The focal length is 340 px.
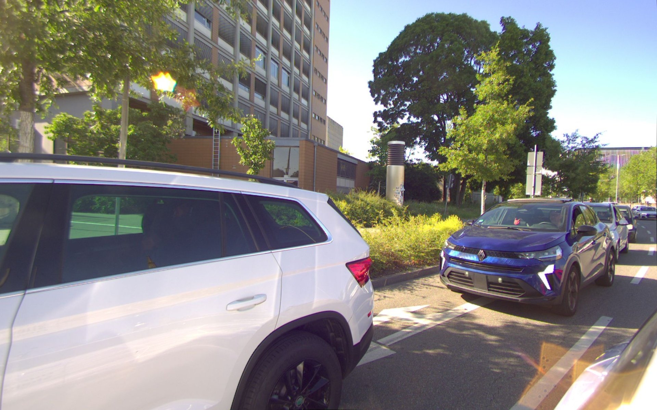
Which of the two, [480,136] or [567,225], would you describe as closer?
[567,225]

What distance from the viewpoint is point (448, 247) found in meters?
5.37

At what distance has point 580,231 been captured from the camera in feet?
16.6

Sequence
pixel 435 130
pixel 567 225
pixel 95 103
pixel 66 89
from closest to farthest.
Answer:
pixel 66 89, pixel 95 103, pixel 567 225, pixel 435 130

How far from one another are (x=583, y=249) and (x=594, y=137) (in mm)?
29567

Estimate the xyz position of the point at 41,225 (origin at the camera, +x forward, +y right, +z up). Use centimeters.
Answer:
(131, -109, -9)

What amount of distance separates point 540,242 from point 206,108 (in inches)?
187

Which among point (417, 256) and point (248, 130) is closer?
point (417, 256)

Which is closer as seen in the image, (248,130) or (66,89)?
(66,89)

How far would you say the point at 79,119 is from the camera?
19818 millimetres

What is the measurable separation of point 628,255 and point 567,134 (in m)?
11.8

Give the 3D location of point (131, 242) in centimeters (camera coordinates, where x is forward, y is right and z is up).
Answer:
(274, -155, -32)

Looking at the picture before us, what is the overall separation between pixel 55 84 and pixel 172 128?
18111 mm

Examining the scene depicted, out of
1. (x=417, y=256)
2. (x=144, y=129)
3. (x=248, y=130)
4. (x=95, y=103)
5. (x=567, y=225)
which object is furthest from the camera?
(x=144, y=129)

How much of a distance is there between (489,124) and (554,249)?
7774 millimetres

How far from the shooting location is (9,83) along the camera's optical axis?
3819 mm

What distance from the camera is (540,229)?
4.99 meters

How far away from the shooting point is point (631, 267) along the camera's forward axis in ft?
26.6

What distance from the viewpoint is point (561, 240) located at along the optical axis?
15.1 ft

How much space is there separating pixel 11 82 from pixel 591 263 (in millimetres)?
8108

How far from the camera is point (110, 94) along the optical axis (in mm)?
3981

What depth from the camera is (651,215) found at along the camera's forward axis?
1386 inches

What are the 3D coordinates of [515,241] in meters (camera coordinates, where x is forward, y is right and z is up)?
(4.61, 2.59, -0.53)
